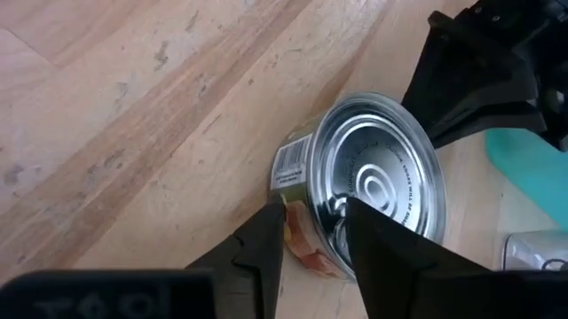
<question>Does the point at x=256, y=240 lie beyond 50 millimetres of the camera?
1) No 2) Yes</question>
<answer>2</answer>
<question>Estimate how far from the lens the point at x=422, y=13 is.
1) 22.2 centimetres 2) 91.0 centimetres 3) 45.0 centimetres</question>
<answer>1</answer>
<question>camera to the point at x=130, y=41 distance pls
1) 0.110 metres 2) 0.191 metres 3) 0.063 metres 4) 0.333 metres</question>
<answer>1</answer>
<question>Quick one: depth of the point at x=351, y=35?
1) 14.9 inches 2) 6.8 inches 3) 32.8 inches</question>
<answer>2</answer>
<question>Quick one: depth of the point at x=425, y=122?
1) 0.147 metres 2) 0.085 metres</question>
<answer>1</answer>
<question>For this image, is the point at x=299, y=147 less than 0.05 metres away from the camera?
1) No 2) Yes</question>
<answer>1</answer>
